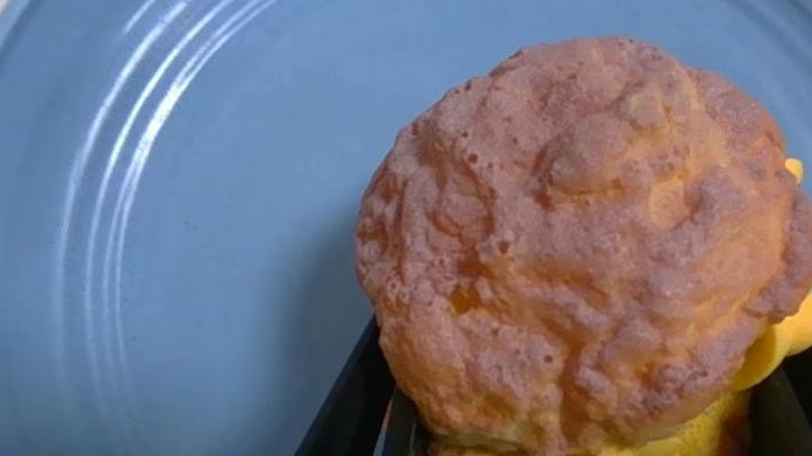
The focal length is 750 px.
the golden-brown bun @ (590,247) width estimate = 0.059 m
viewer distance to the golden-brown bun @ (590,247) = 0.091 m
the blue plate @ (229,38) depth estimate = 0.154 m
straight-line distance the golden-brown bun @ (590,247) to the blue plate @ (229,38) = 0.105 m
